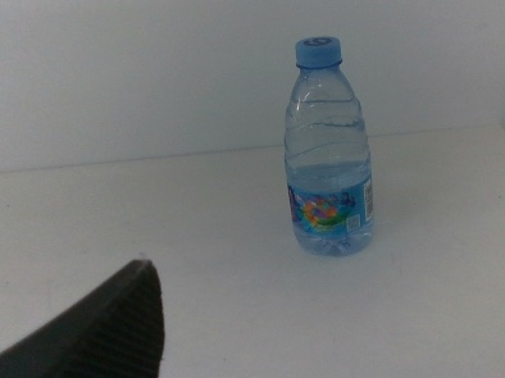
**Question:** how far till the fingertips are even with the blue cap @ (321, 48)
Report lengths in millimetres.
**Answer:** 293 millimetres

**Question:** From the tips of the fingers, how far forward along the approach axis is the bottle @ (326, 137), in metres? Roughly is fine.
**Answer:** 0.29 metres

